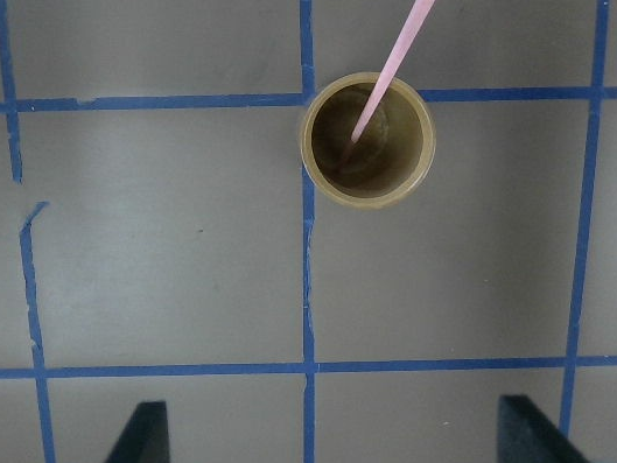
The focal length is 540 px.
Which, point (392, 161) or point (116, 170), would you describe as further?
point (116, 170)

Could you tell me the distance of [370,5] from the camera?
1.398ft

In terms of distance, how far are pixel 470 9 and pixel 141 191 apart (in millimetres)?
306

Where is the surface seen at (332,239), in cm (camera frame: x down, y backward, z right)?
(0.7, -47.1, 2.1)

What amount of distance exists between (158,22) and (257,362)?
303 millimetres

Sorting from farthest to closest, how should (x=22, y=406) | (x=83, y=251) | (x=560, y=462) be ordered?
(x=22, y=406)
(x=83, y=251)
(x=560, y=462)

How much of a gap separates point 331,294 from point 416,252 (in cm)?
8.3

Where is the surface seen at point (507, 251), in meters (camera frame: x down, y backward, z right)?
(0.017, -0.479, 0.173)

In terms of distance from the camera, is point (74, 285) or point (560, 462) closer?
point (560, 462)

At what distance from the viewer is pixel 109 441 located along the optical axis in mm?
510

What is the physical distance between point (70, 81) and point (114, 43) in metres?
0.048

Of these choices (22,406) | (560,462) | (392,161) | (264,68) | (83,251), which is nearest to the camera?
(560,462)

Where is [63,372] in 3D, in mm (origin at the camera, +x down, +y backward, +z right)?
(129, -492, -224)

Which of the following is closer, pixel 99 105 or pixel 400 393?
pixel 99 105

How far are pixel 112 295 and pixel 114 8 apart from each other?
0.241 m

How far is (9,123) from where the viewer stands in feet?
1.434

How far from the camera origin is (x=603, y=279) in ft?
1.605

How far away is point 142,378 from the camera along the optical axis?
49.6cm

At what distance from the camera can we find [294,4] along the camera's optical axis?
423mm

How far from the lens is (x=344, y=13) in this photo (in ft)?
1.400

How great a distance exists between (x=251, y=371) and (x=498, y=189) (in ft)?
0.888

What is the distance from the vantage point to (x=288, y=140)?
449 millimetres

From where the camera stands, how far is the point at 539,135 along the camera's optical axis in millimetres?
456
